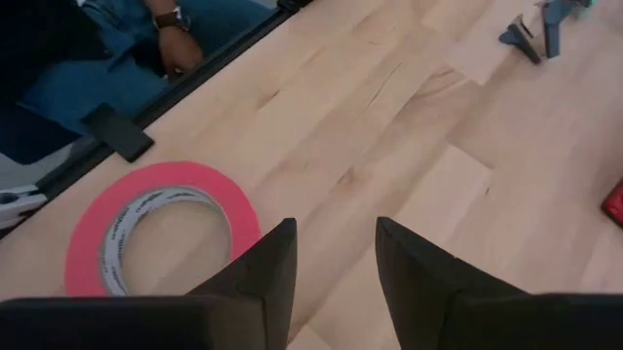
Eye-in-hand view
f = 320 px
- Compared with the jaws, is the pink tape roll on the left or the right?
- left
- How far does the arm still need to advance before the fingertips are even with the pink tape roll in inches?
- 4.0 inches
